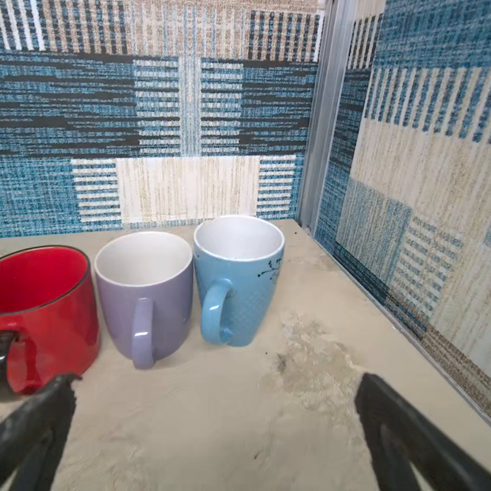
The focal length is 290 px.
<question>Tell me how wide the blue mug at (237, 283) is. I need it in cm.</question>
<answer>6.7 centimetres, roughly.</answer>
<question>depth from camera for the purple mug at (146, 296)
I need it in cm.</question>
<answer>That's 22.4 centimetres.</answer>
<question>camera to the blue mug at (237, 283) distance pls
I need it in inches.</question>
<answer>Roughly 9.1 inches from the viewpoint.</answer>
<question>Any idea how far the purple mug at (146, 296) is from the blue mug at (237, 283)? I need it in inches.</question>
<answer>Estimated: 2.8 inches.</answer>
